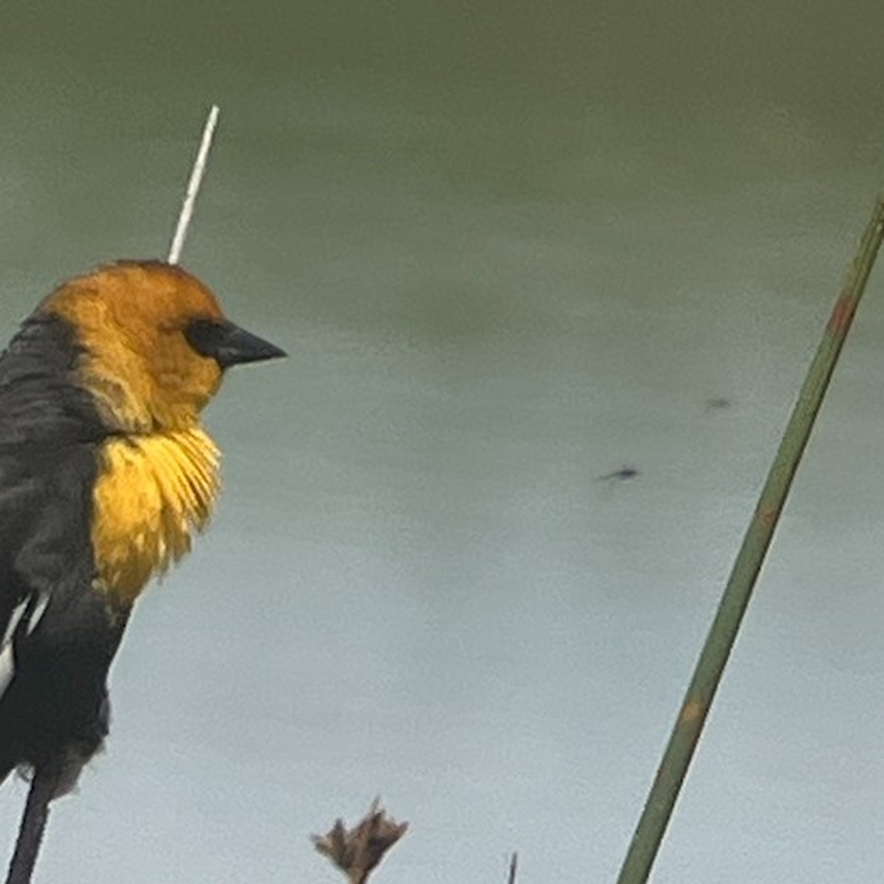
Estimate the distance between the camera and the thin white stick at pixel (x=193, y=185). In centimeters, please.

92 centimetres

